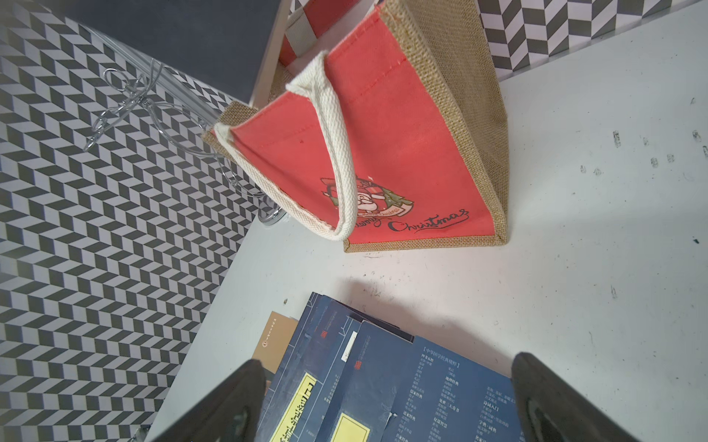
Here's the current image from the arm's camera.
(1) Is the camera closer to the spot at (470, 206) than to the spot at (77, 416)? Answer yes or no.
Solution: Yes
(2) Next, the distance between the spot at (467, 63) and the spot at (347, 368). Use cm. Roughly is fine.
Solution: Approximately 28cm.
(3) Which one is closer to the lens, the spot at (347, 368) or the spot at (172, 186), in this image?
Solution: The spot at (347, 368) is the nearer one.
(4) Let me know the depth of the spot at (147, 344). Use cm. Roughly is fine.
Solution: The camera is 59cm from the spot at (147, 344).
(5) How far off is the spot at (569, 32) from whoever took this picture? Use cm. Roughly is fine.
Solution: About 35cm.
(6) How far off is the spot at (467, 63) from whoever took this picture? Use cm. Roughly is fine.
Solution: Roughly 20cm from the viewpoint.
